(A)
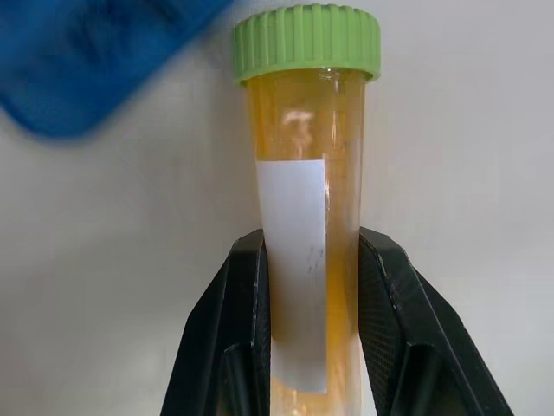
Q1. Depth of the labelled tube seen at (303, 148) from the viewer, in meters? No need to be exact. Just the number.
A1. 0.07

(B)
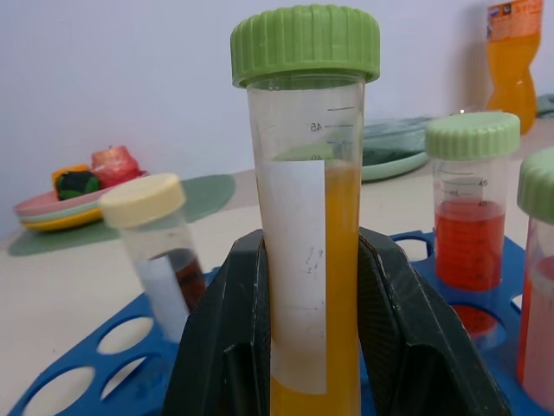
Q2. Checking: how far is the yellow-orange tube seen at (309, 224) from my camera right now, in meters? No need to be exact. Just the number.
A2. 0.08

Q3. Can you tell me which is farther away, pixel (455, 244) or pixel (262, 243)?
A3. pixel (455, 244)

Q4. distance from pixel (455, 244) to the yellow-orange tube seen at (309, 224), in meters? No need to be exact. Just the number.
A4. 0.11

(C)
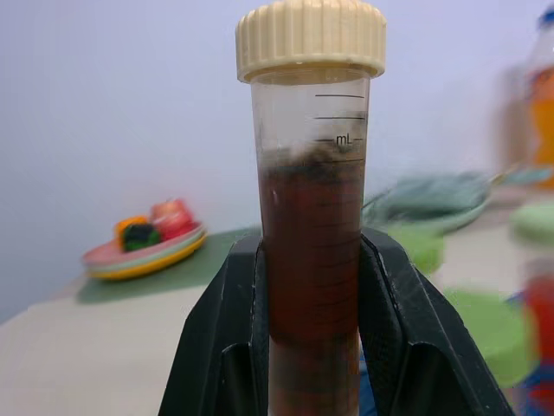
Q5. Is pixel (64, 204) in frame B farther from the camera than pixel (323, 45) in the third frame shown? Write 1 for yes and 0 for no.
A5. 1

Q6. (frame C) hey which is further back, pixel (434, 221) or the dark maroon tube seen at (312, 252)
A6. pixel (434, 221)

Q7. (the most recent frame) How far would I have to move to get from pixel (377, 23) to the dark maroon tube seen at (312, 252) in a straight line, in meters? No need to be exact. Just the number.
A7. 0.05

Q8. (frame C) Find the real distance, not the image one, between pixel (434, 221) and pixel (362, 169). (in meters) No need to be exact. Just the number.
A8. 0.39

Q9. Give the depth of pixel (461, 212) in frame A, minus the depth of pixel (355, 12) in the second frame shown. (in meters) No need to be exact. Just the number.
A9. 0.04

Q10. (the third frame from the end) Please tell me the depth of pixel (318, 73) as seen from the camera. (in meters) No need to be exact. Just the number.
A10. 0.07

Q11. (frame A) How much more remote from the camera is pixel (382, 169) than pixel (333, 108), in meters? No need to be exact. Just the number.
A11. 0.03

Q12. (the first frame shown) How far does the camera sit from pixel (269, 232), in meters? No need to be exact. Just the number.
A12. 0.08

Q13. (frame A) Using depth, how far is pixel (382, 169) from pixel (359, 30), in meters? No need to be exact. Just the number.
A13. 0.04

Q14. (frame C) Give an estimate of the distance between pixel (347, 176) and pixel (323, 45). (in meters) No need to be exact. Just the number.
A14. 0.03

